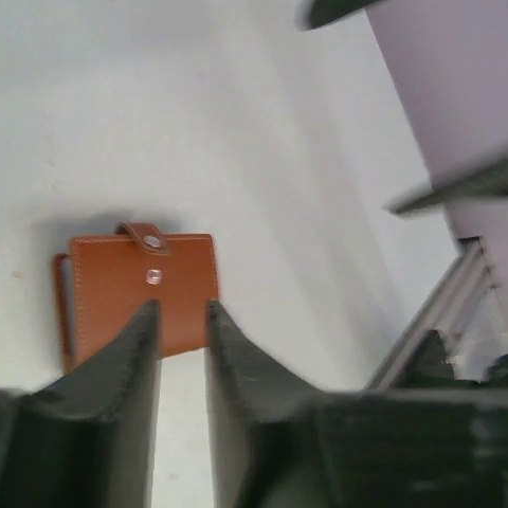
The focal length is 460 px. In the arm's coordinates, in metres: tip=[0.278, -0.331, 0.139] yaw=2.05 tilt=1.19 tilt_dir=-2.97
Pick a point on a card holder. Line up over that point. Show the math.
Card holder: pixel (132, 267)
Going straight down, the gripper lands at: (36, 326)
Gap right in the image ≈ 0.046 m
Gap up in the image ≈ 0.035 m
Image right, in the arm's axes = (cos(yaw), sin(yaw)) = (cos(2.05), sin(2.05)) = (-0.461, 0.887)
Image up, in the arm's axes = (-sin(yaw), cos(yaw)) = (-0.887, -0.461)
Move = gap right × image right + gap up × image up = 0.046 × (-0.461, 0.887) + 0.035 × (-0.887, -0.461) = (-0.052, 0.025) m
Goal = tip + move = (0.278, -0.331) + (-0.052, 0.025) = (0.226, -0.306) m
Distance to move = √((-0.052)² + 0.025²) = 0.058 m
Lined up before the move (within 0.02 m)? 0.058 ≥ 0.02, so no
